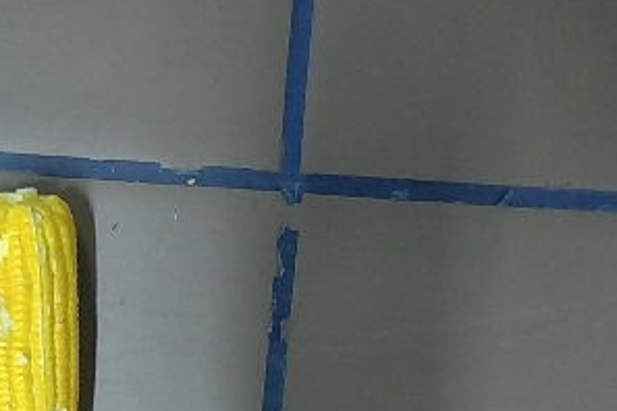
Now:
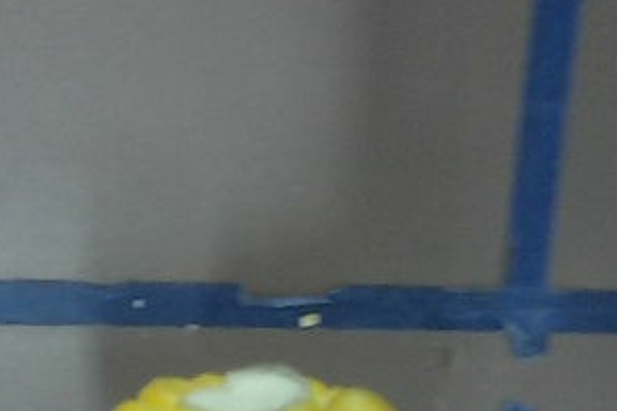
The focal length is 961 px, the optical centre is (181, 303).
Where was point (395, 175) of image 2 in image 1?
[231, 114]
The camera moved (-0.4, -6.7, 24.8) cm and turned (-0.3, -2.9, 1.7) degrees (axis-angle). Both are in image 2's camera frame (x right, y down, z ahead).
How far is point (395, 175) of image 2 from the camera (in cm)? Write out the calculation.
In image 1: (231, 114)
Lens distortion: small
Without the rotation = (231, 114) rotated by (0.3, 2.9, -1.7) degrees = (274, 106)
Parallax in x = 274 - 395 = -121 px
Pixels from centre = 274 - 181 = 93 px
Depth = (focal length * move right - pixels from centre * move ahead) / parallax = (961 * (-0.4) - 93 * 24.8) / (-121) = (-384.4 - 2306.4) / (-121) = -2690.8 / (-121) = 22.2 cm
